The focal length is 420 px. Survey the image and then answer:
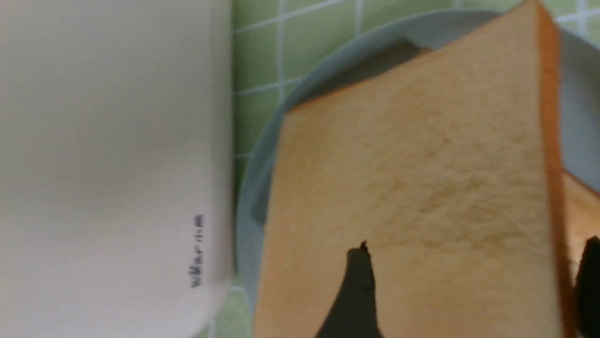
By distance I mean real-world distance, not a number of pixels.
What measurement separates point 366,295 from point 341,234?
0.10 metres

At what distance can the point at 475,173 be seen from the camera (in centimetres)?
15.2

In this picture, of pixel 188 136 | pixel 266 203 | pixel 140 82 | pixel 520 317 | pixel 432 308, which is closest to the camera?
pixel 520 317

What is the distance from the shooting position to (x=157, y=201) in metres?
0.18

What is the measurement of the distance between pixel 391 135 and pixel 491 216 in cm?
5.9

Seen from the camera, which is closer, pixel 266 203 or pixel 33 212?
pixel 33 212

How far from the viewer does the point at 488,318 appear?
0.442 feet

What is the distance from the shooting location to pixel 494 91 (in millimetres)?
154

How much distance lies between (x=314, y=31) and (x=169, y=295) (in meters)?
0.17

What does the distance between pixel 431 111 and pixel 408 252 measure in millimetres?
58

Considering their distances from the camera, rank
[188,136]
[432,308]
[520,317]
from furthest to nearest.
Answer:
[188,136] > [432,308] > [520,317]

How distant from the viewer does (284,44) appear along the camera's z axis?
0.866ft

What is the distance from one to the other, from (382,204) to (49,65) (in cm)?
13.5

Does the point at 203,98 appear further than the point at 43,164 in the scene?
Yes

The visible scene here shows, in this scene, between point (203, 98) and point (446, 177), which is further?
point (203, 98)

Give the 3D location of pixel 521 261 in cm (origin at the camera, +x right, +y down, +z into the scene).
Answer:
(6.5, 2.6, 13.1)

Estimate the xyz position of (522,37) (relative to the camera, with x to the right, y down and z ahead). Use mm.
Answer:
(75, -49, 150)

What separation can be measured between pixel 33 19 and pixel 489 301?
178 millimetres

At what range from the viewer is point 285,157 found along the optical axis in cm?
23.4

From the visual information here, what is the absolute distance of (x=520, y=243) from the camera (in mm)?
133

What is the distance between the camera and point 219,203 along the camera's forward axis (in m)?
0.22

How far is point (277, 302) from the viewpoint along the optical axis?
20.3cm

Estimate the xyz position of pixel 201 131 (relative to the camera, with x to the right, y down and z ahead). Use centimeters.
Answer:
(-5.3, -2.2, 20.9)
